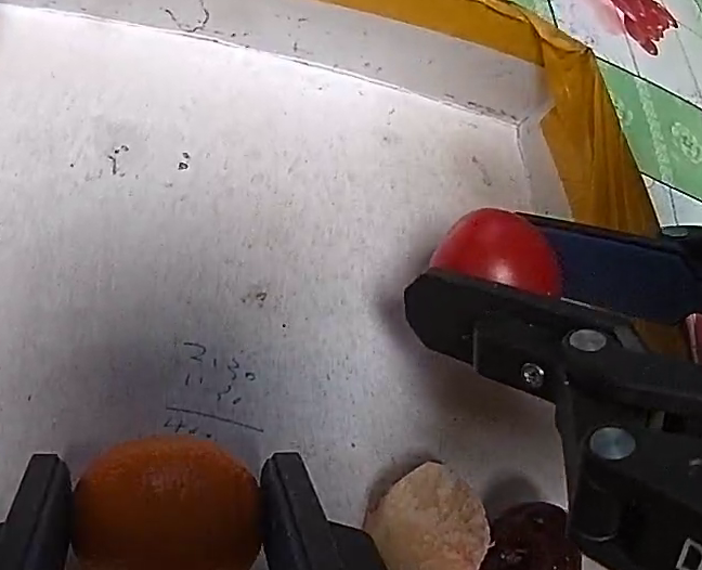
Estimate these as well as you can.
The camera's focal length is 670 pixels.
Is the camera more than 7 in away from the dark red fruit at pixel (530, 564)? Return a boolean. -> false
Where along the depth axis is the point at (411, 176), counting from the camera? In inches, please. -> It's about 7.5 in away.
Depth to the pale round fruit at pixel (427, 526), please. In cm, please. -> Looks like 14.0 cm.
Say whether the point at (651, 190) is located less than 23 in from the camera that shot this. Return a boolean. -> true
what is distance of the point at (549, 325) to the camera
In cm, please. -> Estimated at 12.2 cm.
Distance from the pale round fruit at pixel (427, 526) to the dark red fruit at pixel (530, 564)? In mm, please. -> Close to 27 mm.
